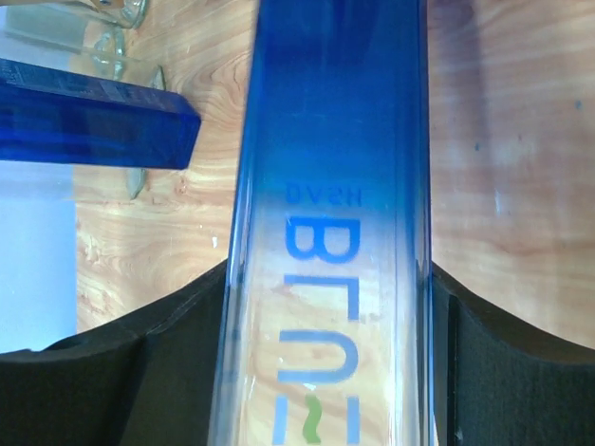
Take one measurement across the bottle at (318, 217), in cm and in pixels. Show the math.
Physical size ≈ 5.8 cm
Endpoints: (234, 216), (428, 220)
Size in pixels = sqrt((428 - 234)^2 + (220 - 216)^2) = 194 px
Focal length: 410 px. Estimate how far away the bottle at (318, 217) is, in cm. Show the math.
Depth = focal length * physical size / size in pixels = 410 * 5.8 / 194 = 12.3 cm
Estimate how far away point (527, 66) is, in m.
0.179
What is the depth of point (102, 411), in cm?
6.3
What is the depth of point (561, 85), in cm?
16.9
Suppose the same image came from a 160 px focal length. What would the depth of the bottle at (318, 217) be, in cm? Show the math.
Depth = focal length * physical size / size in pixels = 160 * 5.8 / 194 = 4.8 cm
